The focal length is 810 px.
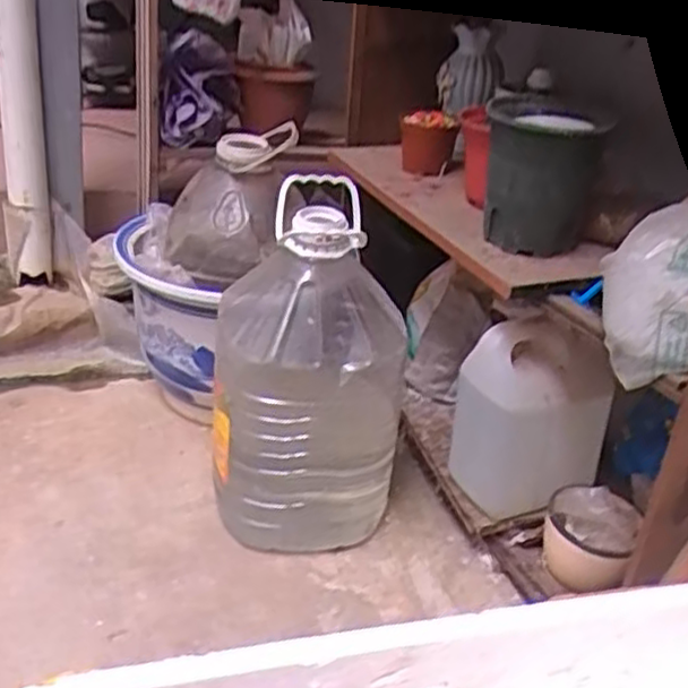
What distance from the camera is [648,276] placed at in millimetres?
812

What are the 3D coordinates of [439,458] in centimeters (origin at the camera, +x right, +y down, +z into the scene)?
(14.9, 17.9, 126.0)

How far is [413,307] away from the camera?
1382 millimetres

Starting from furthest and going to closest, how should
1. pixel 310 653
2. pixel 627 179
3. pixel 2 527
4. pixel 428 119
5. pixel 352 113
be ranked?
pixel 352 113 > pixel 428 119 > pixel 2 527 > pixel 627 179 > pixel 310 653

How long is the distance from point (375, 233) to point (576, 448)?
1.574 ft

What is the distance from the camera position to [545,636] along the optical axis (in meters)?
0.71

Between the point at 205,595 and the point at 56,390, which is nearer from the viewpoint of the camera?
the point at 205,595

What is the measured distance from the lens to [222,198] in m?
1.24

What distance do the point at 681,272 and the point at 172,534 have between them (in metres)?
0.80

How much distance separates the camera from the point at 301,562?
3.840 ft

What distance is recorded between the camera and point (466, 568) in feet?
3.77

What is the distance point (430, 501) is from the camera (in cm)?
127.3

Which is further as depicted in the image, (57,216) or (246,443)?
(57,216)

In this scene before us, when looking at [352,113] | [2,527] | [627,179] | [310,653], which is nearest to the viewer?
[310,653]

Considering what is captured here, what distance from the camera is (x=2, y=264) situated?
1603mm

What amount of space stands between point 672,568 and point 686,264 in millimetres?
327

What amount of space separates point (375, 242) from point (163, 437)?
0.51 m

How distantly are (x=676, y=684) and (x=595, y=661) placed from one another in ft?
0.24

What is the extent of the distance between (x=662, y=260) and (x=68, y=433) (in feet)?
3.28

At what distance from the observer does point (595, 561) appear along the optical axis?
1.04 m

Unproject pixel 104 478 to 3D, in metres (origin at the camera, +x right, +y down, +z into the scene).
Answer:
(-0.389, 0.218, 1.305)

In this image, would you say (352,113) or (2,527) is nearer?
(2,527)

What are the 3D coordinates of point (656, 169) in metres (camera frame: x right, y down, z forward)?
(0.417, -0.233, 1.082)
